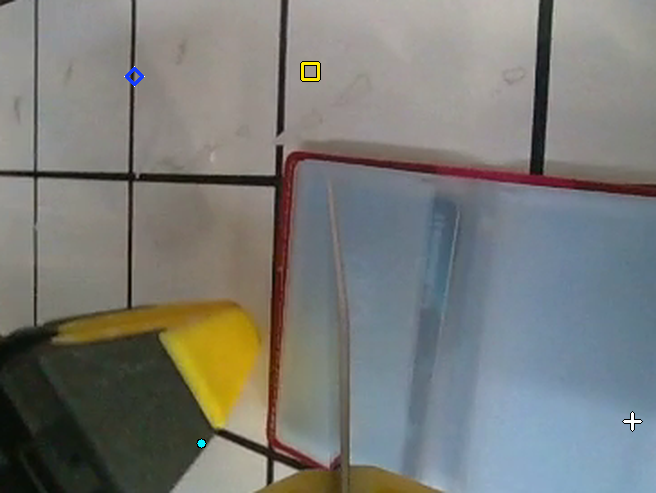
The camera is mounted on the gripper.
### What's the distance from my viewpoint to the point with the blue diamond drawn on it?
Around 12.5 inches

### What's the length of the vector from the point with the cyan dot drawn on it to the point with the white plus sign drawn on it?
Around 4.8 inches

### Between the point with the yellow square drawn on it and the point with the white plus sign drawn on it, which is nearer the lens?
The point with the white plus sign drawn on it

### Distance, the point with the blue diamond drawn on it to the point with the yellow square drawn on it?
Around 4.4 inches

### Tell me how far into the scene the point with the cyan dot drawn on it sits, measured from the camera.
Around 8.5 inches

